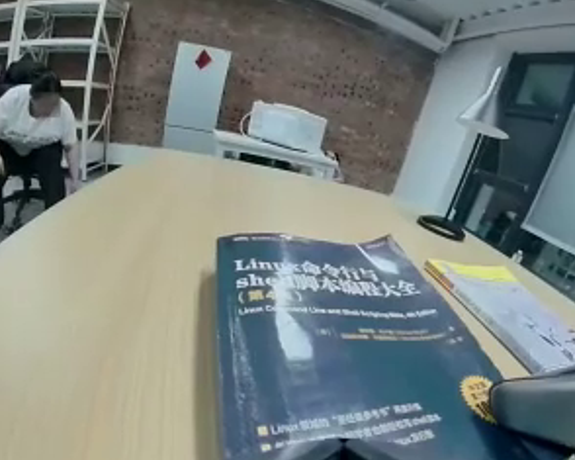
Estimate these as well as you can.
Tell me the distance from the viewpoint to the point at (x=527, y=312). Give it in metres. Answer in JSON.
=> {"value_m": 0.31}
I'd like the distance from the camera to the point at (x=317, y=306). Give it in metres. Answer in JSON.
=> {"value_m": 0.17}
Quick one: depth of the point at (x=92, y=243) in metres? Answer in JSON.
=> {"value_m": 0.30}
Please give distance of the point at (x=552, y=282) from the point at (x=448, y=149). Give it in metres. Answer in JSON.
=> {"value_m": 1.89}
